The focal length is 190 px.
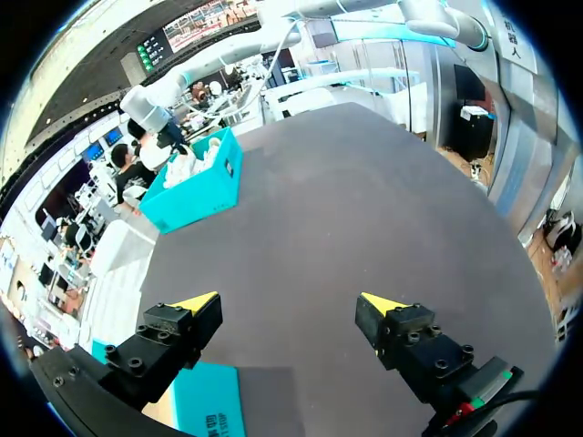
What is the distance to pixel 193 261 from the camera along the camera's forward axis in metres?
0.43

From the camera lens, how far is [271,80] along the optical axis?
290.3cm

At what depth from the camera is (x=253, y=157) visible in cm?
71.6

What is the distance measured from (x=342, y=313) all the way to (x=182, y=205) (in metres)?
0.49

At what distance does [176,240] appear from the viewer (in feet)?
1.69

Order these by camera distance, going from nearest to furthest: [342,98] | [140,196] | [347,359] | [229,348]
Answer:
[347,359]
[229,348]
[140,196]
[342,98]

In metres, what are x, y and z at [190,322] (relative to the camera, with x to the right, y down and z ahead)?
(-0.046, 0.046, 0.072)

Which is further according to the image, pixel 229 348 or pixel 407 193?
pixel 407 193

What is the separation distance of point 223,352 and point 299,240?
26.3 centimetres

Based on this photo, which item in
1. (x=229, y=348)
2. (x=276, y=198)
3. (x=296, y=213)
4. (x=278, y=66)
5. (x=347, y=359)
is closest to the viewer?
(x=347, y=359)

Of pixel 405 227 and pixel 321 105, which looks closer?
pixel 405 227

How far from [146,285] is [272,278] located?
0.40m

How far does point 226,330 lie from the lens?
29.6cm

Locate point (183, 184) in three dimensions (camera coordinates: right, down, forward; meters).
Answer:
(-0.278, -0.102, 0.445)

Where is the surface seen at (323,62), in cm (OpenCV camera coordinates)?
(104.9, -492.3, 430.8)

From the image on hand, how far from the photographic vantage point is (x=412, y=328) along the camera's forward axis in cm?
5.9

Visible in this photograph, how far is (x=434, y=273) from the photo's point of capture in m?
0.25

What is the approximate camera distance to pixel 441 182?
368mm

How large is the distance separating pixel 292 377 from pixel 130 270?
2498 mm

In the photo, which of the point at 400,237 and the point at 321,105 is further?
the point at 321,105

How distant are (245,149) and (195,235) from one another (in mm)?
472

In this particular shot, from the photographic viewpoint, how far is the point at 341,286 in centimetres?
29.9

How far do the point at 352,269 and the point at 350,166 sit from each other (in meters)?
0.31
